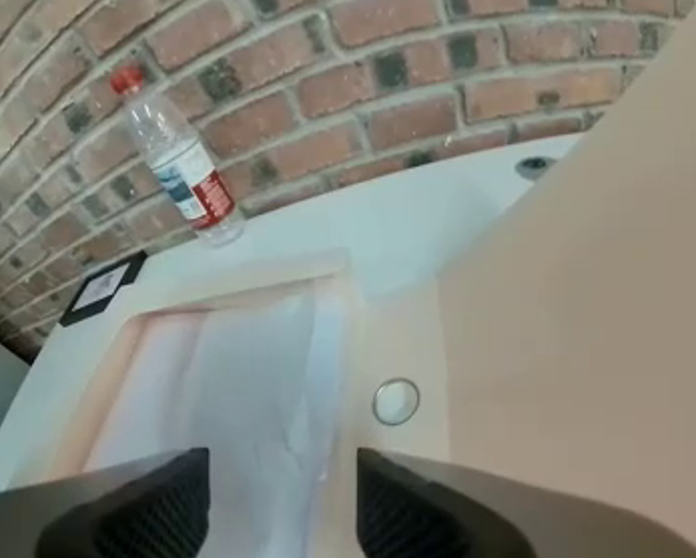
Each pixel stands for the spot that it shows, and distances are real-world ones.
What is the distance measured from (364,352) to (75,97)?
1.434 feet

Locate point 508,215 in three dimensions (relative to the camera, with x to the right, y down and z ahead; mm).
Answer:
(89, -35, 165)

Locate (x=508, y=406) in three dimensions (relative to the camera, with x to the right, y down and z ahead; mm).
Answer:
(74, 55, 127)

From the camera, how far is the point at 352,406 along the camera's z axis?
0.582ft

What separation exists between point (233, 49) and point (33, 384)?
0.518 m

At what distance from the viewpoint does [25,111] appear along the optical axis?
234 millimetres

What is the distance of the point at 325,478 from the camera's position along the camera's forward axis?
0.149m

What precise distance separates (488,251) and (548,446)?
105mm

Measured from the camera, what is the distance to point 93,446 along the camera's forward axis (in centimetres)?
16.0

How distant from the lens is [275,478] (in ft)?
0.495

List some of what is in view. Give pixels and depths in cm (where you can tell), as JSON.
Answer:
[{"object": "red cap", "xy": [127, 81], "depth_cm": 22.4}, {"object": "open tan folder", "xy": [682, 261]}, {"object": "round snap", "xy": [396, 398], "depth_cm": 17.1}]

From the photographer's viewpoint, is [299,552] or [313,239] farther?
[313,239]

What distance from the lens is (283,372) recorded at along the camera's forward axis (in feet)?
0.646

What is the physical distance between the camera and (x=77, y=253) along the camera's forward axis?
397 millimetres

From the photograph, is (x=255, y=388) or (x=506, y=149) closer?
(x=255, y=388)

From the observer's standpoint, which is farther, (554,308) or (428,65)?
(428,65)

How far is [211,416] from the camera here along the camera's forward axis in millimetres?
182

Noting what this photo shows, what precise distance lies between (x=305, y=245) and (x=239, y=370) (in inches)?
6.28
